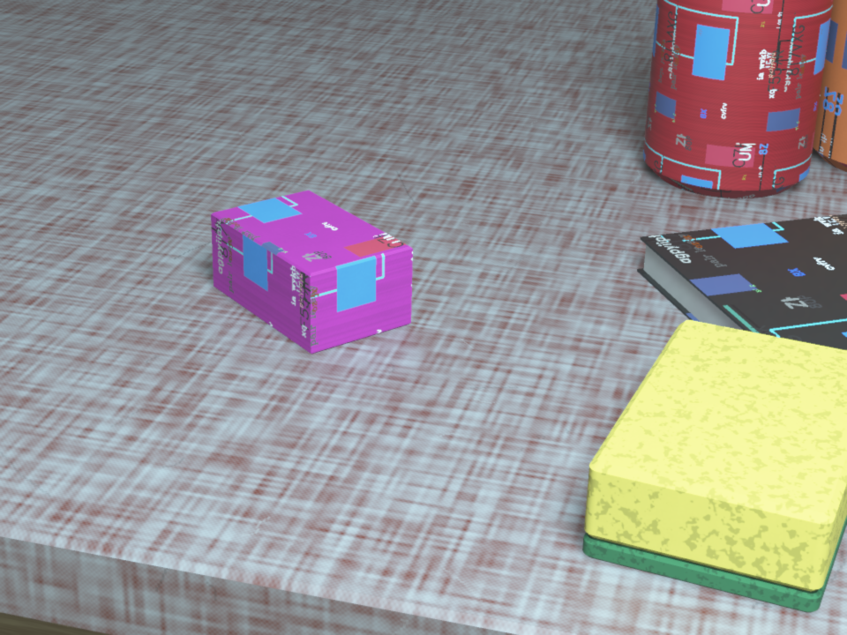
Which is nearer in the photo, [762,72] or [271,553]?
[271,553]

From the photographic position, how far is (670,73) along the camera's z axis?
656mm

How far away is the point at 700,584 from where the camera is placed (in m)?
0.413

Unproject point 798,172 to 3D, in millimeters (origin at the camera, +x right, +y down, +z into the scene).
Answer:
(160, -62, 668)

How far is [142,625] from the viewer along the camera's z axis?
16.94 inches

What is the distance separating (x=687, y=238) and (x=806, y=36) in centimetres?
11.2

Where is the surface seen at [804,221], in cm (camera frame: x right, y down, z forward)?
(14.8, -3.7, 60.9)

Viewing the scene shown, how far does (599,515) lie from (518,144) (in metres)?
0.334

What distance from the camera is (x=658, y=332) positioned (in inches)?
21.65

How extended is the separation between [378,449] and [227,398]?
0.057 m

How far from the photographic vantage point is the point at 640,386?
1.487 ft

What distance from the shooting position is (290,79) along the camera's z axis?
0.804 m

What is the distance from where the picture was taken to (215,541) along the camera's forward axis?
428mm

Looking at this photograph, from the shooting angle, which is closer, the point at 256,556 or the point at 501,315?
the point at 256,556

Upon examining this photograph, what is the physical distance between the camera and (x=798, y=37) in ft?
2.086

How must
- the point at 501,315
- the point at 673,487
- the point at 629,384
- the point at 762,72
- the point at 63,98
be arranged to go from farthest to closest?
the point at 63,98 → the point at 762,72 → the point at 501,315 → the point at 629,384 → the point at 673,487

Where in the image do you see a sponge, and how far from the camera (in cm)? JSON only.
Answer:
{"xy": [728, 467], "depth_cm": 41.1}

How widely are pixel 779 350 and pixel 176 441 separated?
18.4 centimetres
